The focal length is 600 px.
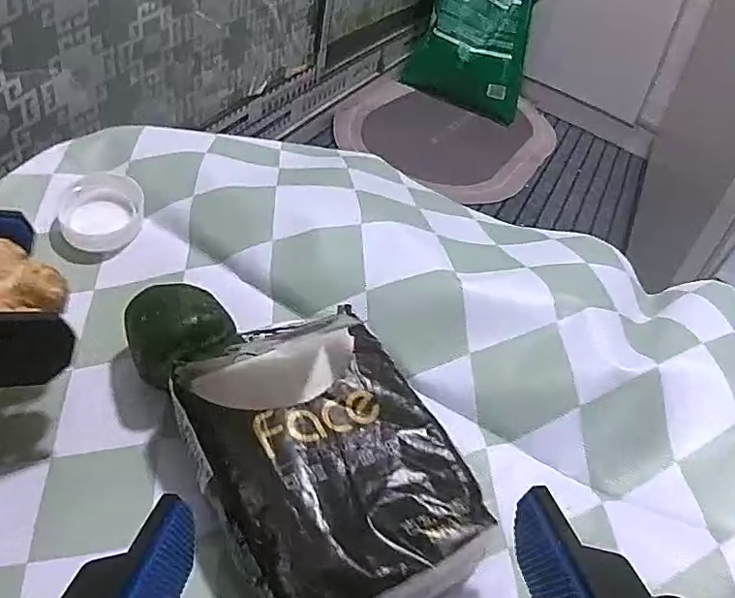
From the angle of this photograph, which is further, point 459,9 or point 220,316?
point 459,9

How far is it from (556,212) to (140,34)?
2.483 ft

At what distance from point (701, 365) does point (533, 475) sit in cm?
7.3

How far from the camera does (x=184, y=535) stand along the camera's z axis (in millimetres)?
105

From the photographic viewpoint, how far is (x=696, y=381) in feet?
0.552

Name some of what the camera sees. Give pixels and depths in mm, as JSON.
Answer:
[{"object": "crumpled black packet", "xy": [345, 463], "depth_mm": 126}, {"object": "white lid", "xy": [102, 211], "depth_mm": 197}]

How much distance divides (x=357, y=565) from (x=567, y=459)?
0.244ft

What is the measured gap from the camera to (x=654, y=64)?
44.22 inches

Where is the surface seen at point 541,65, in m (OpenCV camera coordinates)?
(0.402, -0.543, 1.261)

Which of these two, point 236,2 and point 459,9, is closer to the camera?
point 236,2

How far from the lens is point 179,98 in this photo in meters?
0.732

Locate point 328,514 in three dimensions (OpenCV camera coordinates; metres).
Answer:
(-0.008, 0.044, 0.117)

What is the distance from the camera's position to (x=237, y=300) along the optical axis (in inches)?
7.18

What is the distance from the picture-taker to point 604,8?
110.0 cm

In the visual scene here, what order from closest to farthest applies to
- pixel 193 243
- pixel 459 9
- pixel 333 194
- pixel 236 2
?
pixel 193 243
pixel 333 194
pixel 236 2
pixel 459 9

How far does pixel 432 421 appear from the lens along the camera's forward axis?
139 millimetres

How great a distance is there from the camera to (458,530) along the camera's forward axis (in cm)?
12.2

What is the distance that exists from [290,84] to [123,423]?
2.968 feet
